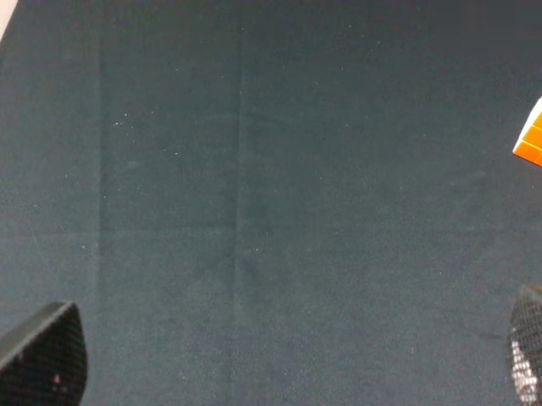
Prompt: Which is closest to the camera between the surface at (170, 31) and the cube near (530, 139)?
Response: The cube near (530, 139).

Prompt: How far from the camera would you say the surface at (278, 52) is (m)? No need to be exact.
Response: 0.50 meters.

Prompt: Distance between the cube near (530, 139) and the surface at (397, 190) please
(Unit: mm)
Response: 121 millimeters.

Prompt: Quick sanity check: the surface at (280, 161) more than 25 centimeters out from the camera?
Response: Yep.

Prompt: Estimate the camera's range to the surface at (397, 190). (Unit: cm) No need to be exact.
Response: 42 centimeters.

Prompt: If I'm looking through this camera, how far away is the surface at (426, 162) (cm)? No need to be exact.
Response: 43 centimeters.

